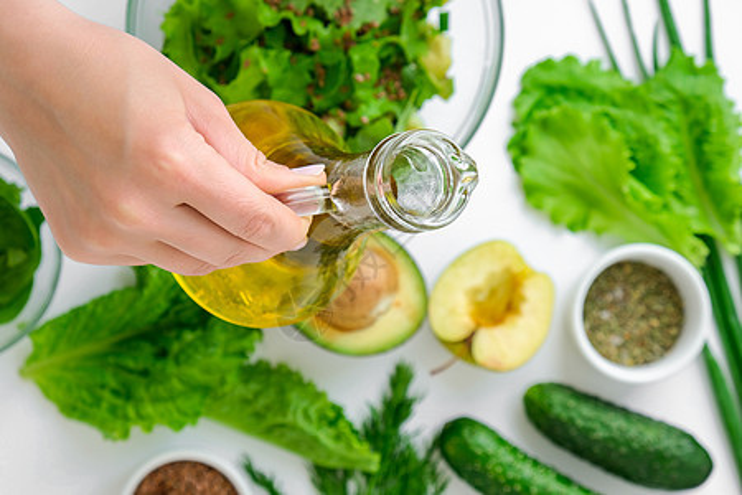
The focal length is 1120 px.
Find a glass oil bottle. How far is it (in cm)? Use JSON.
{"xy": [337, 207], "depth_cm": 42.6}
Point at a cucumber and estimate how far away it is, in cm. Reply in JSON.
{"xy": [617, 438], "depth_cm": 62.8}
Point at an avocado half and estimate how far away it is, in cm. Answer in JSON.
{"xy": [373, 304], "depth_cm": 57.9}
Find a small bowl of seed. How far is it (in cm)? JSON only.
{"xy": [640, 312], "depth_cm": 64.9}
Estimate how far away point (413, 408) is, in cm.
62.6
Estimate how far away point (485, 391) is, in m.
0.635
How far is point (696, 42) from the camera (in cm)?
66.9
